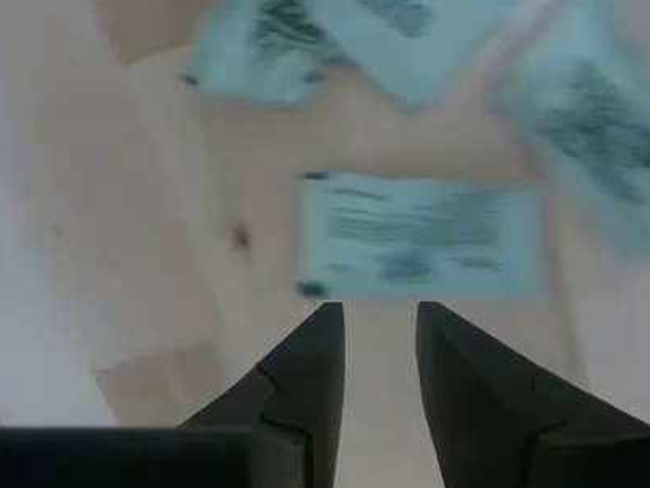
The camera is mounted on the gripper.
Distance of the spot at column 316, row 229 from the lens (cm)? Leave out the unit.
13.0
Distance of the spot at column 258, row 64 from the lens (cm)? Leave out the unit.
11.2
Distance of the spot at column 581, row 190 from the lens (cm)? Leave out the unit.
12.3
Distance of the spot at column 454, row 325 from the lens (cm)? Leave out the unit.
9.4
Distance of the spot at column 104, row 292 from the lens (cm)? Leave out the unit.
13.9
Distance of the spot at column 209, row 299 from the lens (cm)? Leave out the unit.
13.8
